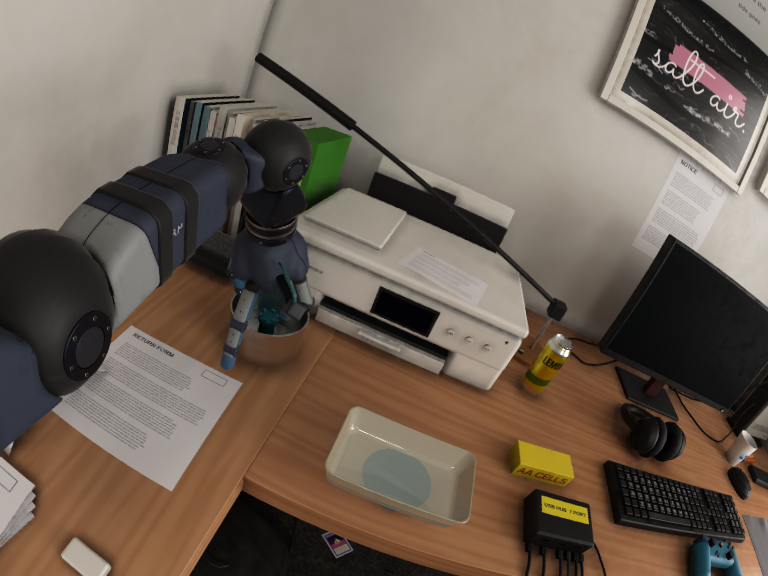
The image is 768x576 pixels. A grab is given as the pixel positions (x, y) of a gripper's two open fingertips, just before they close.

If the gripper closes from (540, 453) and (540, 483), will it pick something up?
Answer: Yes

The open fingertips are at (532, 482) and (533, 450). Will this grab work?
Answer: Yes

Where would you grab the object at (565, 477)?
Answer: [[513, 441], [530, 485]]

